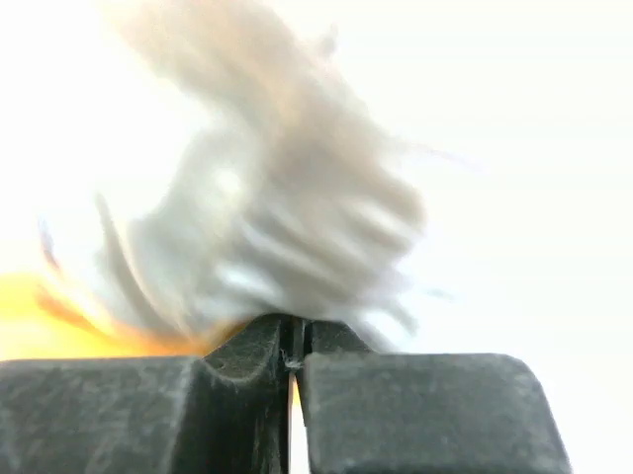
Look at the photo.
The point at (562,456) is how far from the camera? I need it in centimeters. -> ~3.0 cm.
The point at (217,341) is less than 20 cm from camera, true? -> Yes.
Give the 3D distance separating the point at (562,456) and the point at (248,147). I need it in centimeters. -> ~9.8 cm.
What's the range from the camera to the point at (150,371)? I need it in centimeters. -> ~3.3 cm.
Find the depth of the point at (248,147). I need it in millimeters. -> ~110 mm.
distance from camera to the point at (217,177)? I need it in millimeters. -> ~109 mm.
